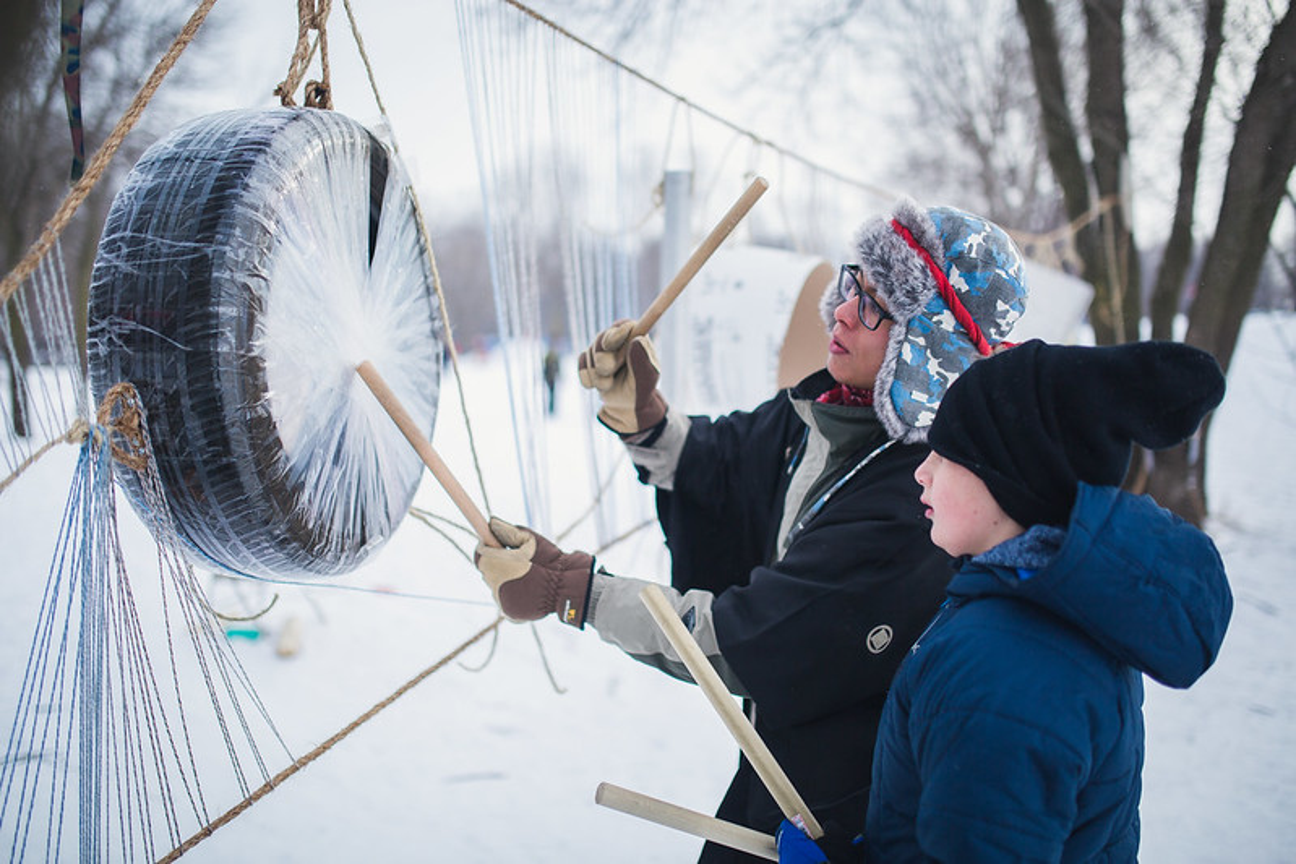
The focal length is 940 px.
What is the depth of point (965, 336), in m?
1.35
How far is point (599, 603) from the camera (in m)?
1.35
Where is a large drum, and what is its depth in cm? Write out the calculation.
Position in the image: (268, 336)
Edges: (248, 112), (291, 576)
Span in pixels = √((291 − 248)² + (576 − 112)²) = 466 px
Actual span ≈ 55.6 cm
Distance = focal length × actual span ÷ span in pixels = 940 × 55.6 ÷ 466 = 112.2 cm
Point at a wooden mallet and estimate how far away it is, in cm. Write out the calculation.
Position in the image: (425, 451)
Edges: (360, 363), (495, 545)
Span in pixels = √((495 − 360)² + (545 − 363)²) = 227 px
Actual span ≈ 32.4 cm
Distance = focal length × actual span ÷ span in pixels = 940 × 32.4 ÷ 227 = 134.2 cm
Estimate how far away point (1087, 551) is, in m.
0.89
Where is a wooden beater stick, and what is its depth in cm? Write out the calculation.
Position in the image: (730, 712)
Edges: (646, 585), (815, 838)
Span in pixels = √((815 − 646)² + (838 − 585)²) = 304 px
Actual span ≈ 35.0 cm
Distance = focal length × actual span ÷ span in pixels = 940 × 35.0 ÷ 304 = 108.2 cm
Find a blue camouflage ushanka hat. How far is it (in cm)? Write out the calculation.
Position in the image: (935, 305)
Edges: (909, 441), (951, 208)
Span in pixels = √((951 − 909)² + (441 − 208)²) = 237 px
Actual span ≈ 34.3 cm
Distance = focal length × actual span ÷ span in pixels = 940 × 34.3 ÷ 237 = 136.0 cm
